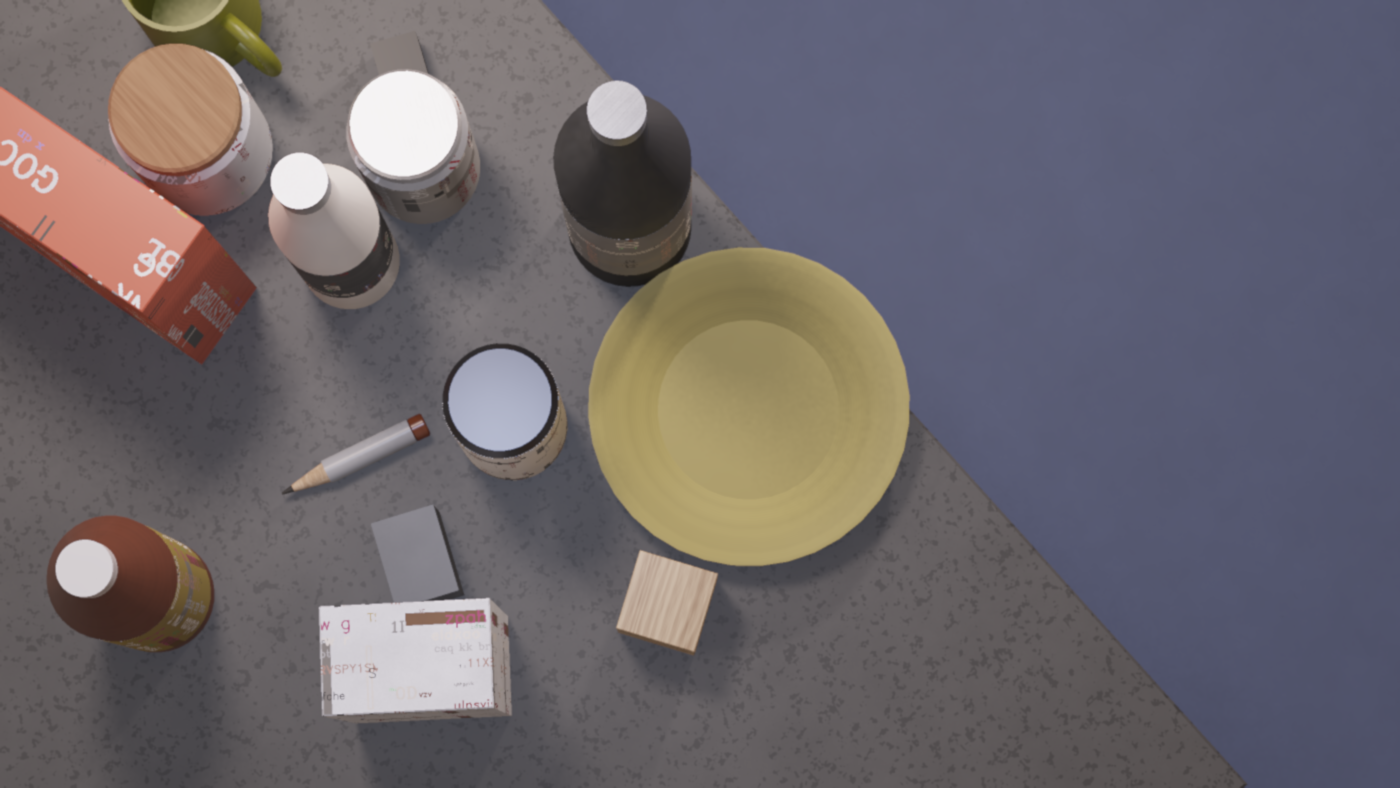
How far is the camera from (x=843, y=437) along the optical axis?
68.33 inches

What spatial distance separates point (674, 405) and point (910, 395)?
31.38 inches

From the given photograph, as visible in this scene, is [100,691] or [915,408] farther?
[915,408]

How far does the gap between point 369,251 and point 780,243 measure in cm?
93.2

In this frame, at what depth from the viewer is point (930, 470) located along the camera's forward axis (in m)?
1.739

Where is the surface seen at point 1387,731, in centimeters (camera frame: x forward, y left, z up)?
(247.2, -59.2, -29.1)

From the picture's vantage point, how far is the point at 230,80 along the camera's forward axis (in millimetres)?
1653

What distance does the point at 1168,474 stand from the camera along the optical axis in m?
2.503

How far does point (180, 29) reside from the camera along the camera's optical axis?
167.2 centimetres

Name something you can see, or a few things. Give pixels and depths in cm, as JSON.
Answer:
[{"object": "block", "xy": [417, 557], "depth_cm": 168.7}]

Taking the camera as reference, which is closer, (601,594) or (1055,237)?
(601,594)

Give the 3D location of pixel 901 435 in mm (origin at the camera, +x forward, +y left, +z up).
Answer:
(1719, -121, -25)

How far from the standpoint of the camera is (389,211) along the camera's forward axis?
1742 millimetres

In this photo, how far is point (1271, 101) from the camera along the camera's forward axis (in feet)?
8.363

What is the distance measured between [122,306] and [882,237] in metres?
0.990

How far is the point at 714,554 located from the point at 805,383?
0.395 feet

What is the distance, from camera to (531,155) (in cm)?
176.5

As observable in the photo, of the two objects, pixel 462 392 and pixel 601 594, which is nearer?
pixel 462 392
